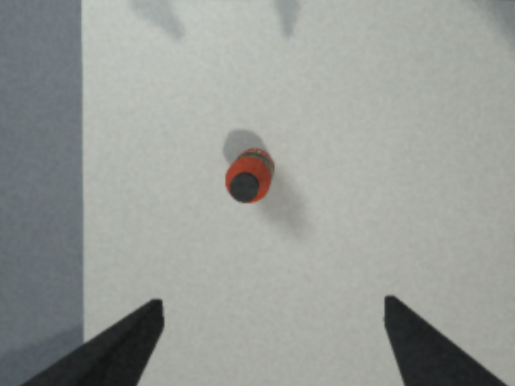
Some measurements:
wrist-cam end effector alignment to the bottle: 3.8 centimetres left / 0.2 centimetres up
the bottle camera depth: 40.5 centimetres
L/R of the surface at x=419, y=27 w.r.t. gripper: right
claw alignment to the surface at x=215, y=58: 9.1 centimetres left / 13.1 centimetres up
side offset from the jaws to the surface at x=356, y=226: 9.1 centimetres right
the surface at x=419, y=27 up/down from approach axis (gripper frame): 16.7 centimetres up
